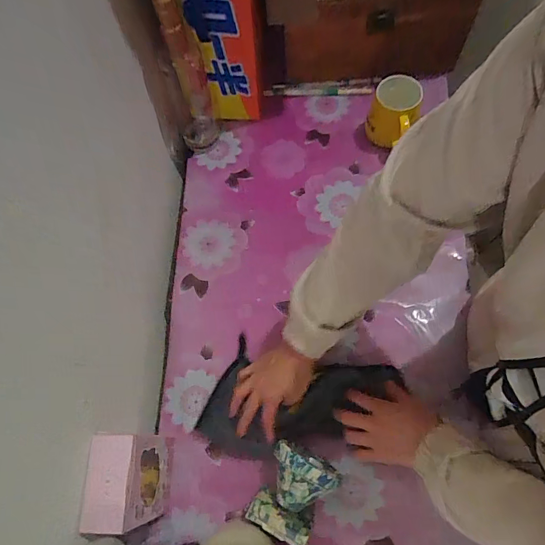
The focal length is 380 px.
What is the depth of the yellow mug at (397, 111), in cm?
72.7
